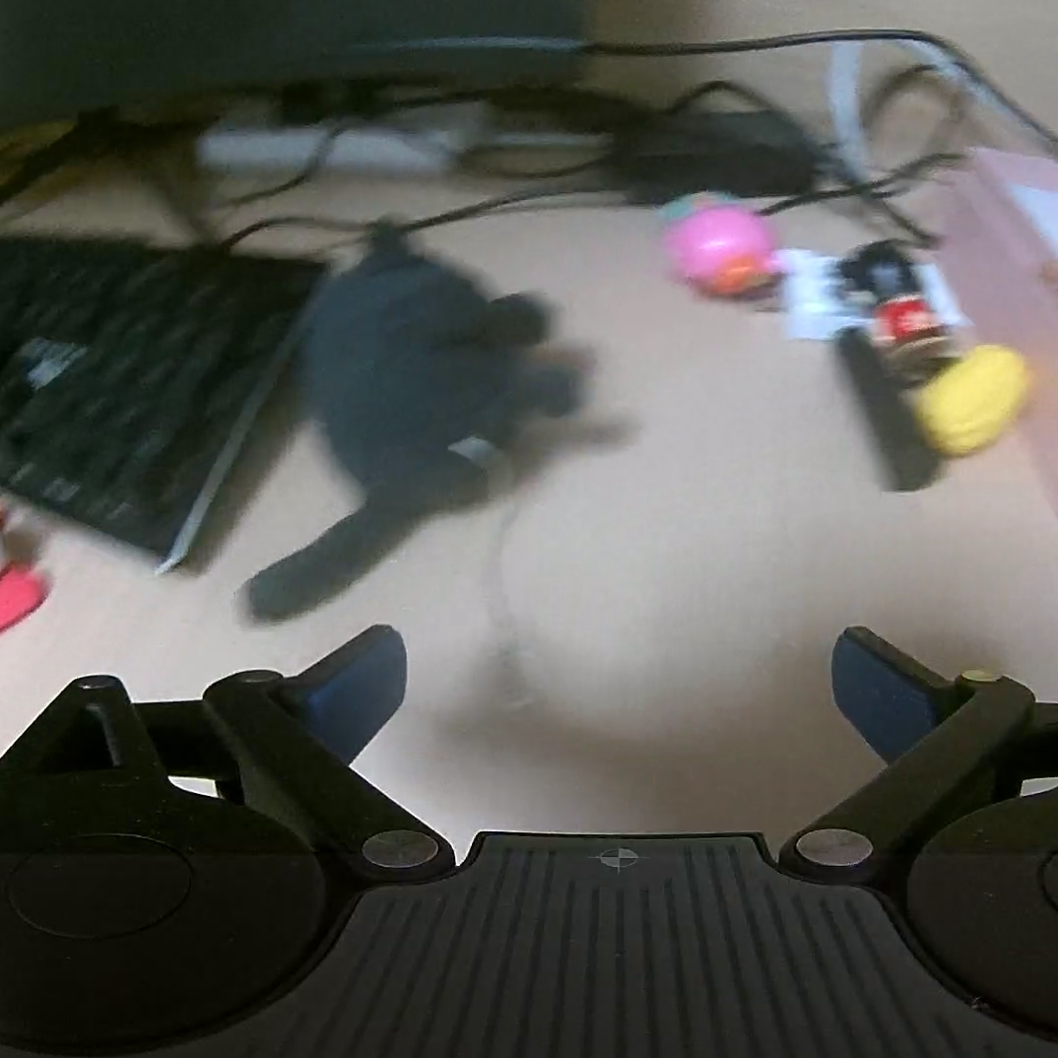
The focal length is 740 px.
<question>Which side border of the image, right or left, has less space between it and the pink ball toy?</question>
<answer>Right.</answer>
<question>To get the keyboard at (101, 381) more centred, should the arm rotate the camera a bit left?</question>
<answer>Yes.</answer>
